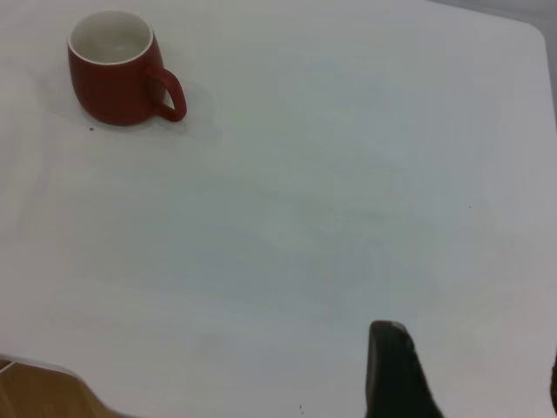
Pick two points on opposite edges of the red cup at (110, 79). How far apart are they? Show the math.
Real size ≈ 9.6 cm
Edge pixels: (78, 96), (160, 55)
Size in the image = √((160 − 78)² + (96 − 55)²) = 92 px
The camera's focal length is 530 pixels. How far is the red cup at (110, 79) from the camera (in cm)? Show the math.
Distance from the camera = focal length × real size ÷ size in the image = 530 × 9.6 ÷ 92 = 55.3 cm
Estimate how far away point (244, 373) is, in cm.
46.0
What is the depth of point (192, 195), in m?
0.55
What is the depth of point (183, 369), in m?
0.46
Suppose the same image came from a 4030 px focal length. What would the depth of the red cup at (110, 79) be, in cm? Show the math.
Distance from the camera = focal length × real size ÷ size in the image = 4030 × 9.6 ÷ 92 = 420.5 cm
